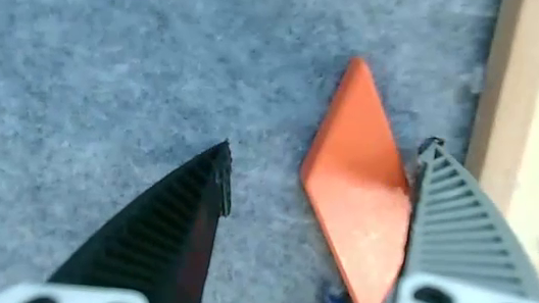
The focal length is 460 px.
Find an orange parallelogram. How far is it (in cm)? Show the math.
Pixel: (353, 169)
Opposite edges: (314, 208), (404, 176)
Size in pixels = sqrt((404 - 314)^2 + (208 - 176)^2) = 96 px
True size: about 2.4 cm
Distance = focal length * true size / size in pixels = 460 * 2.4 / 96 = 11.5 cm
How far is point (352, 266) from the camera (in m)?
0.12
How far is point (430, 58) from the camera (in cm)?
11.9
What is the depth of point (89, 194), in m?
0.12
